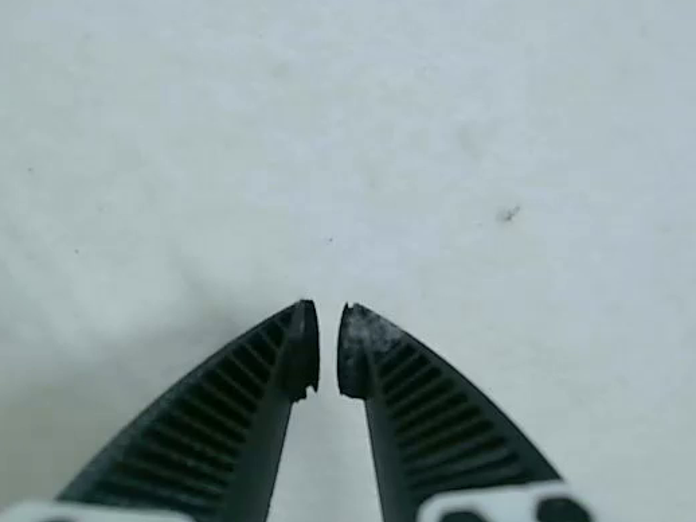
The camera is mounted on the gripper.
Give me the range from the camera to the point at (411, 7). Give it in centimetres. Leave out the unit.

17.1

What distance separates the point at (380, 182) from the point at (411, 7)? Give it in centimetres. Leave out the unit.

5.1

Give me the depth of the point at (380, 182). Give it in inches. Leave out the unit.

6.5

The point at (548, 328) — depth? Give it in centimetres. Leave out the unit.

18.1

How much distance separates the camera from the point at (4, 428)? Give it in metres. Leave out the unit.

0.139

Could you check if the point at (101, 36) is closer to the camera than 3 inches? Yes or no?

no

